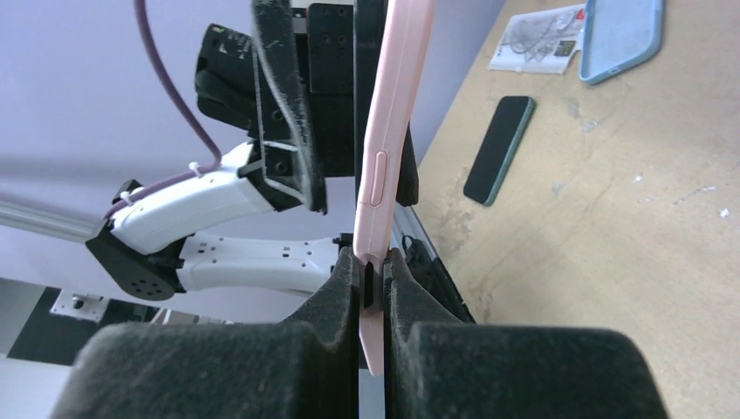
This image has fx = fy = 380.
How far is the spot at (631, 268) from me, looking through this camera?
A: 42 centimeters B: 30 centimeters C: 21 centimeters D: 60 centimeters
B
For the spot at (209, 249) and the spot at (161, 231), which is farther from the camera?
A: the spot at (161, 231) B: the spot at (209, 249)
B
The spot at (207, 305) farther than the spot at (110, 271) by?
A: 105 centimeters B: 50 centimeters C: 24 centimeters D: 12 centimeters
B
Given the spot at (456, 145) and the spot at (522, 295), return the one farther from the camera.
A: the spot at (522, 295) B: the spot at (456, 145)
B
